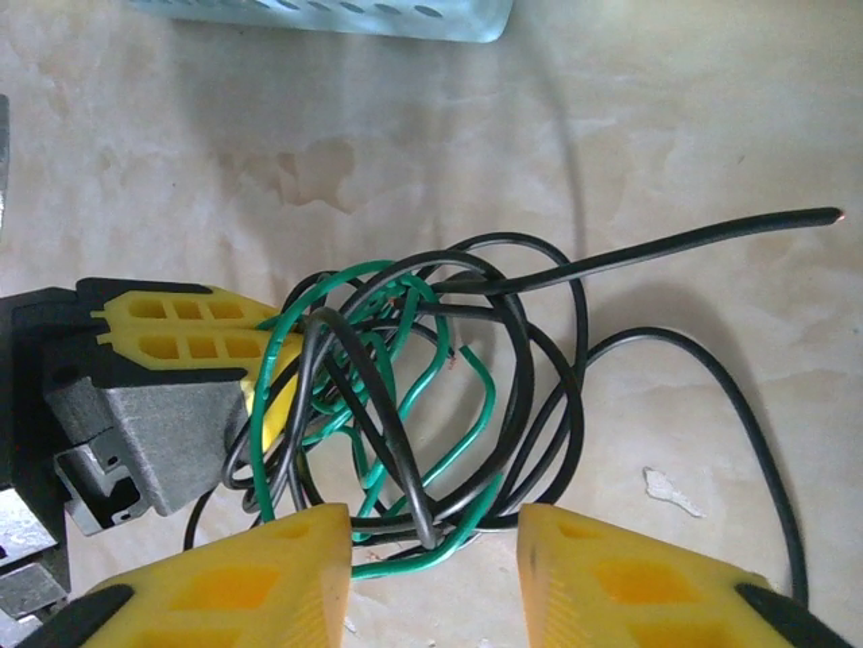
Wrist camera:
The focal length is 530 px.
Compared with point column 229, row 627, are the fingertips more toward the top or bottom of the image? top
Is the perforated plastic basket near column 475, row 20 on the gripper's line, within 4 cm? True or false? false
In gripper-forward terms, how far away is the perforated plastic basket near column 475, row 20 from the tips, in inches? 4.2
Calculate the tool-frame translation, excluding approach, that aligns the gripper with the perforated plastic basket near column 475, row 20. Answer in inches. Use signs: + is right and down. (0.5, -3.4)
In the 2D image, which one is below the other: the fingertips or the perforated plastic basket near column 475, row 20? the fingertips
